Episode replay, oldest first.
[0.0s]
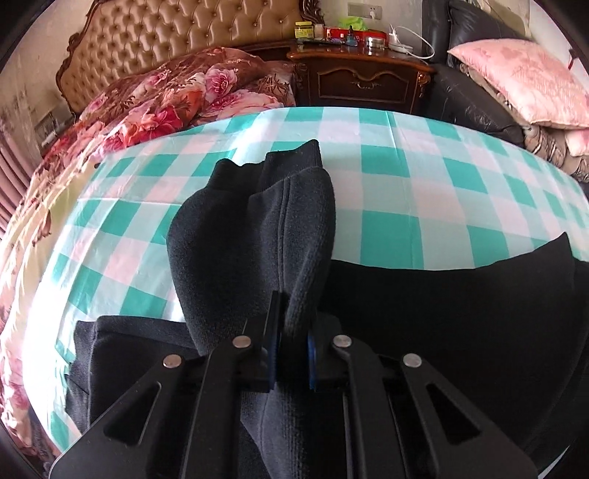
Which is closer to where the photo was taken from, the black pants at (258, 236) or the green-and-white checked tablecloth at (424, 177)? black pants
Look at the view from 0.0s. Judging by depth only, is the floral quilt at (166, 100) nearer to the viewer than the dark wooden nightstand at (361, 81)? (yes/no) yes
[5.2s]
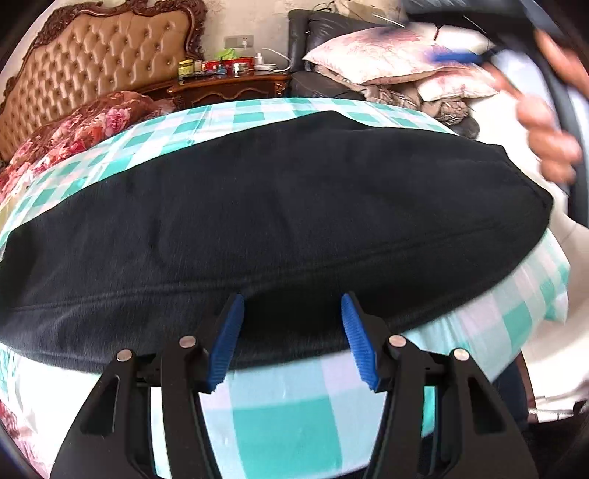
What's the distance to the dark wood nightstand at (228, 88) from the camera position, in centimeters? 84.5
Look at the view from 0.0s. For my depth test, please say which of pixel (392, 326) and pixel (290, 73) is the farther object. pixel (290, 73)
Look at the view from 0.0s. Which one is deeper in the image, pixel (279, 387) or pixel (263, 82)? pixel (263, 82)
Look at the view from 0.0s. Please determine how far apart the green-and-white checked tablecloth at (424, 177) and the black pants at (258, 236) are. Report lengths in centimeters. 19.9
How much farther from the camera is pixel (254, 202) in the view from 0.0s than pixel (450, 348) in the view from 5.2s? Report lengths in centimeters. 6.7
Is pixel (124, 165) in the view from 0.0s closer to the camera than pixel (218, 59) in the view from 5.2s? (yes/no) yes
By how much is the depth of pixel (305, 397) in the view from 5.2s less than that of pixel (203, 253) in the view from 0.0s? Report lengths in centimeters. 4.5
